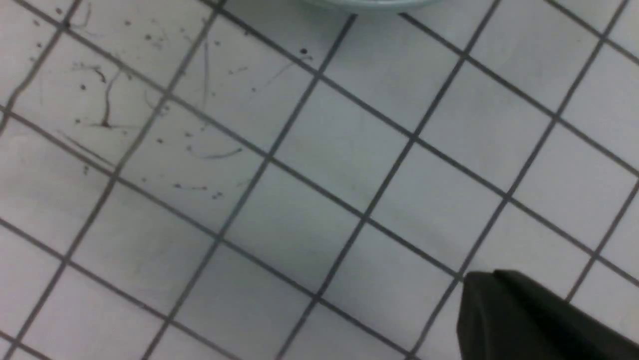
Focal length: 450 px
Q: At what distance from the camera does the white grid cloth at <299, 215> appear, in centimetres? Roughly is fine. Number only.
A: 19
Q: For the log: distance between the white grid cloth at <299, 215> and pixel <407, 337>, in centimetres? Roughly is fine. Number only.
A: 7
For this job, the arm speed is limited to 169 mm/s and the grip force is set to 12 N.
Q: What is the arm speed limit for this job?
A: 169 mm/s
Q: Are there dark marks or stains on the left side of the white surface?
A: Yes, there are dark marks on the left side of the surface.
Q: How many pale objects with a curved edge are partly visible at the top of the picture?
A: There is one pale object with a curved edge at the top.
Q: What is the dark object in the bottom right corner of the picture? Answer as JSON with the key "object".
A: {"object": "gripper"}
